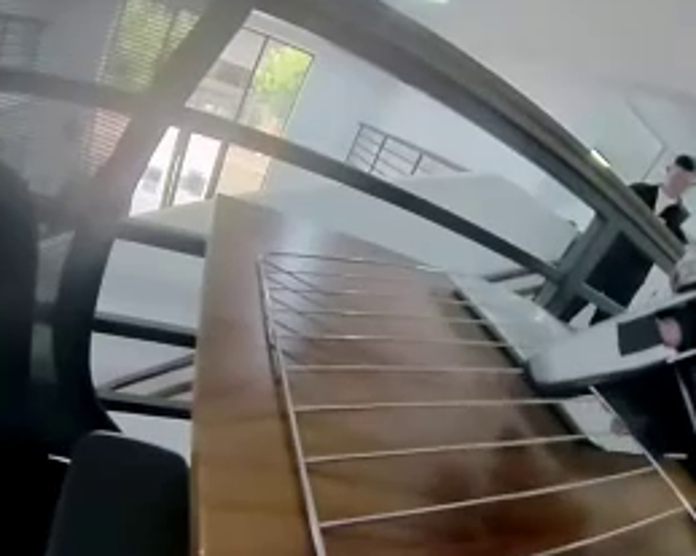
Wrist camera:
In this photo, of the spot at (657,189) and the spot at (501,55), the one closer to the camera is the spot at (657,189).
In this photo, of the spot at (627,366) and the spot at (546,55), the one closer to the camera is the spot at (627,366).
